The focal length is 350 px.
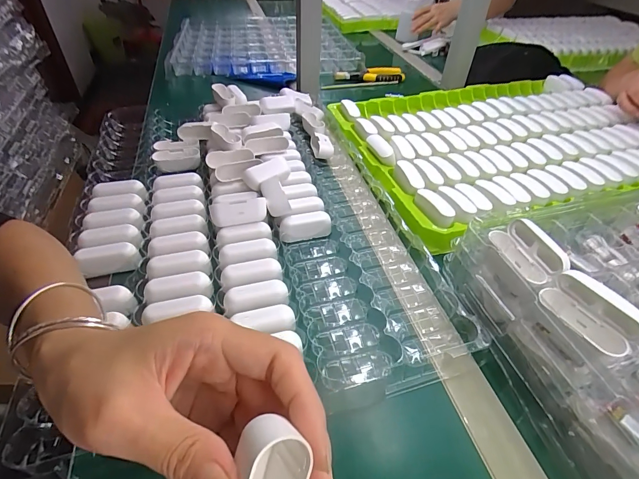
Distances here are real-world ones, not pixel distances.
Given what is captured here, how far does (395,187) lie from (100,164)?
0.430 m

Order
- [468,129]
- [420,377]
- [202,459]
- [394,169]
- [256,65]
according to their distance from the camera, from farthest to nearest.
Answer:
[256,65], [468,129], [394,169], [420,377], [202,459]

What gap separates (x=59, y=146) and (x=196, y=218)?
919 millimetres

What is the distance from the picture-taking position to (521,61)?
0.758 meters

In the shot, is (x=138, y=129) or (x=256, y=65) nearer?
(x=138, y=129)

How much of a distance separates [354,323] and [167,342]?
0.227 metres

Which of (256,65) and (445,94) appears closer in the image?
(445,94)

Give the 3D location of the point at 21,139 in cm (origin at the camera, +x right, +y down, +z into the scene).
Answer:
(-72.1, -24.2, 85.1)

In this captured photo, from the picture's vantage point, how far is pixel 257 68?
82.1 centimetres

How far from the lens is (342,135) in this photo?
602mm

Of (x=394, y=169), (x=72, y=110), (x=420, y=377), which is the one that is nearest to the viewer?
(x=420, y=377)

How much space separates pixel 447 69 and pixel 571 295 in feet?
2.068

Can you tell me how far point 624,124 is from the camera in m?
0.615

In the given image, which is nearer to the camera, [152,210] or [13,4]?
[152,210]

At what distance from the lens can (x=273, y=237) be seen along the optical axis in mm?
410

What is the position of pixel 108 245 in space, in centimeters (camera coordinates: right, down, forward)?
(-23.1, 0.6, 38.7)

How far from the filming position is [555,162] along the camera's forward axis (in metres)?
0.526

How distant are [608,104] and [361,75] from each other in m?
0.501

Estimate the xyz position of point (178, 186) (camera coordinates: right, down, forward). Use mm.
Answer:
(-186, -70, 466)

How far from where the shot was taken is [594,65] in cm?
93.0

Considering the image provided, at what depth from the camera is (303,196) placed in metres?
0.463

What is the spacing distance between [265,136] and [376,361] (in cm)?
36.1

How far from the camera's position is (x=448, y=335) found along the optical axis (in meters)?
0.345
